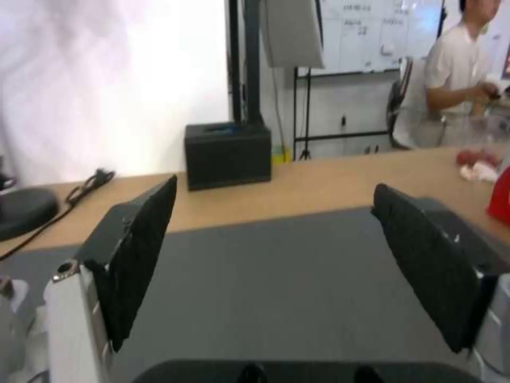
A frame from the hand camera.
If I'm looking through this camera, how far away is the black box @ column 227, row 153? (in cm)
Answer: around 58.3 cm
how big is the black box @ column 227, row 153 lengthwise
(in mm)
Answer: around 193 mm
